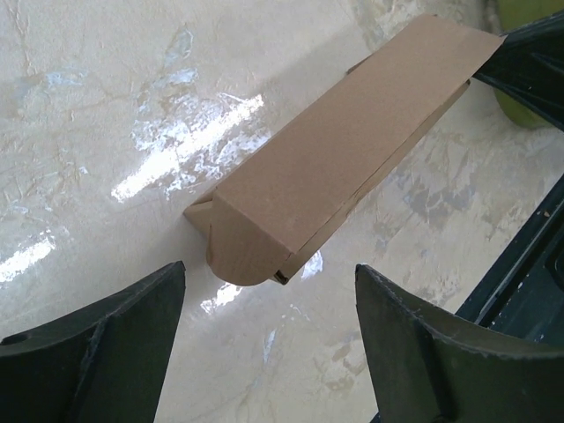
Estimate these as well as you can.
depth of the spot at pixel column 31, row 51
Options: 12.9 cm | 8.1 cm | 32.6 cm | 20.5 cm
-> 20.5 cm
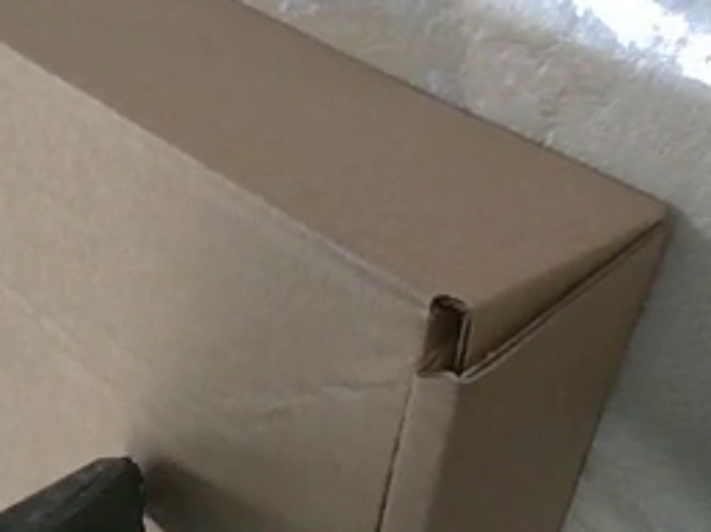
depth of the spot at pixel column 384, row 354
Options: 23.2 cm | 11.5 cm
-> 11.5 cm
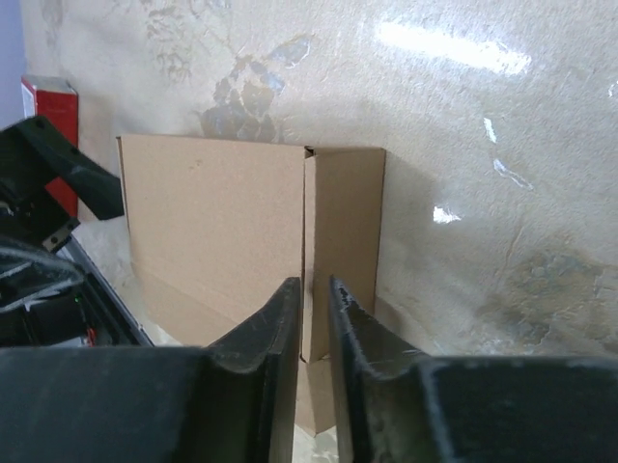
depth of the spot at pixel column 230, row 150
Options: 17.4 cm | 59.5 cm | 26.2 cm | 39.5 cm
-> 17.4 cm
